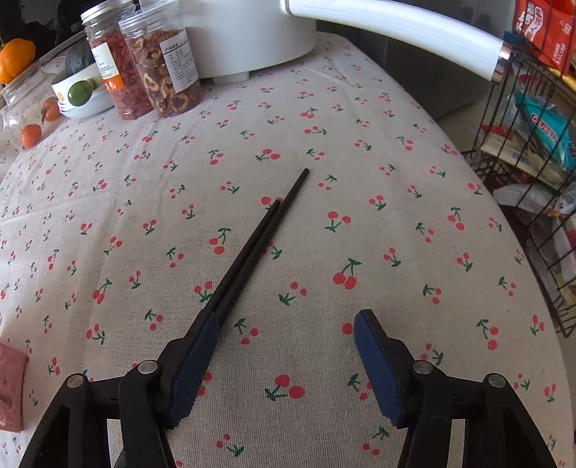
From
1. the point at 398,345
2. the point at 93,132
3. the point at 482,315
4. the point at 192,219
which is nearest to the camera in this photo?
the point at 398,345

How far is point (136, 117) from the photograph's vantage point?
0.792ft

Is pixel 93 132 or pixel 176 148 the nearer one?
pixel 176 148

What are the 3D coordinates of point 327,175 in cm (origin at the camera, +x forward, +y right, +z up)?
(17.5, 2.6, 4.5)

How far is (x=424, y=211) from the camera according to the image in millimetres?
154

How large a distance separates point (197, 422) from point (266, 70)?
341 mm

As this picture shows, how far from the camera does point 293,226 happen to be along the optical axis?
0.15m

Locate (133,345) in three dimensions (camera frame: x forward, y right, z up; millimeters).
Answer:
(119, -85, -56)

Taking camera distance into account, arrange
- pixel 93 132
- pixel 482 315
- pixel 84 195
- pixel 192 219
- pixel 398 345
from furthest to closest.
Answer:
pixel 93 132 > pixel 84 195 > pixel 192 219 > pixel 482 315 > pixel 398 345

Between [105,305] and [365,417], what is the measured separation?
0.16 metres

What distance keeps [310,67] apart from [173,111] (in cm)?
16.7

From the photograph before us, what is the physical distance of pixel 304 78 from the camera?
25.4cm

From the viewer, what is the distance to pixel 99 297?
0.14 m

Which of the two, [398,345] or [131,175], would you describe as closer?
[398,345]

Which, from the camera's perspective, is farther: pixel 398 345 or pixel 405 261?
pixel 405 261

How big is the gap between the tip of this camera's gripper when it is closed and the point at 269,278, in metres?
0.02

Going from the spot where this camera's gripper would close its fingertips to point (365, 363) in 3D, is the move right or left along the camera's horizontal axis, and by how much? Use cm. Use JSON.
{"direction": "right", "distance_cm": 3.0}

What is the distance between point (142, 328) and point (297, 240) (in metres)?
0.10

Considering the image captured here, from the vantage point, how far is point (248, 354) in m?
0.12

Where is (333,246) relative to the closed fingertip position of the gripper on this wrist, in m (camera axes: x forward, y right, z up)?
(0.017, 0.024, 0.034)

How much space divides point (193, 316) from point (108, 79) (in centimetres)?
26.3

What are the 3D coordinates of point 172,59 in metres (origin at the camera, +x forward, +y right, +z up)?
(0.184, -0.107, 0.167)

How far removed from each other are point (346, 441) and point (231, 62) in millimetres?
325

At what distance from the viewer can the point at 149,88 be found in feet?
0.67

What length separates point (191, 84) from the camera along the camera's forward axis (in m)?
0.22

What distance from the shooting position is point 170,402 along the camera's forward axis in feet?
0.20

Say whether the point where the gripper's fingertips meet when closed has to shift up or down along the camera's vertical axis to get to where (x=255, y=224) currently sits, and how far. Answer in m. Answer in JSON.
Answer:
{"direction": "up", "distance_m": 0.047}
